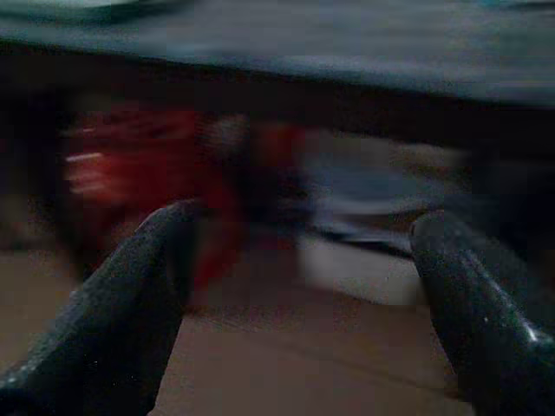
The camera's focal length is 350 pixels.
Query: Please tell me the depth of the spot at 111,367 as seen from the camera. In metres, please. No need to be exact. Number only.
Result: 0.06
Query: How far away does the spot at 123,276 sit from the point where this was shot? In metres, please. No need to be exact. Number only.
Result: 0.07
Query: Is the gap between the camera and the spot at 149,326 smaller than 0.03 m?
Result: Nope.
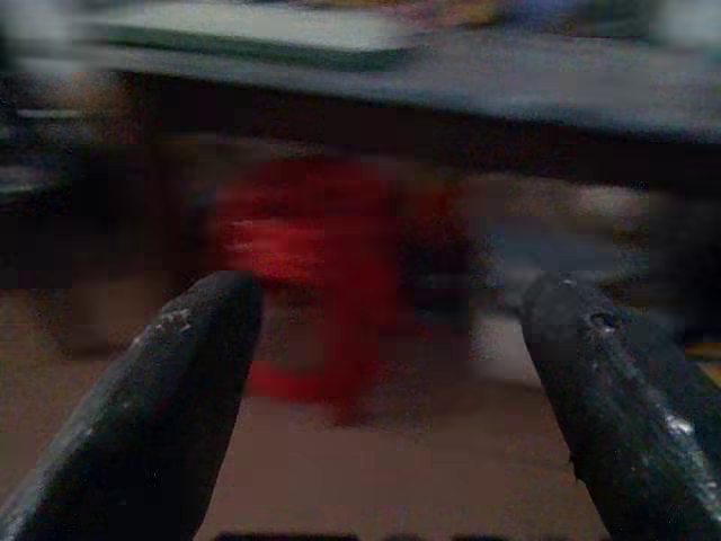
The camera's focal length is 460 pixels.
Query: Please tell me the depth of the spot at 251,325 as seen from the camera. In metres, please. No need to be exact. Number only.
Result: 0.10
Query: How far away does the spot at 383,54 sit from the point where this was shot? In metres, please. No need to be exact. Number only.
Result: 0.53
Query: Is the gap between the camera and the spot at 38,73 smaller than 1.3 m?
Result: Yep.
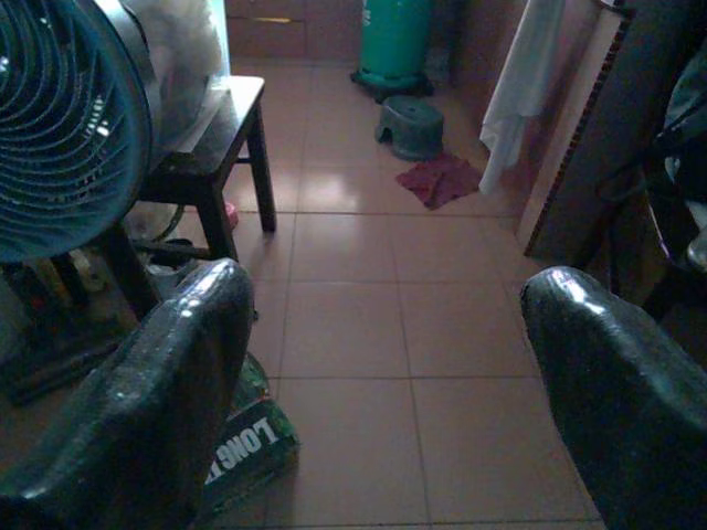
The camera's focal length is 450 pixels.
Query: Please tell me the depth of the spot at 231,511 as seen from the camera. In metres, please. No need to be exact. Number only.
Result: 0.72
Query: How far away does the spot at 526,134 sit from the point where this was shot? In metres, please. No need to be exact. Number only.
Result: 1.17
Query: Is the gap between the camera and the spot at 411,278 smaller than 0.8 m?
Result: Nope.
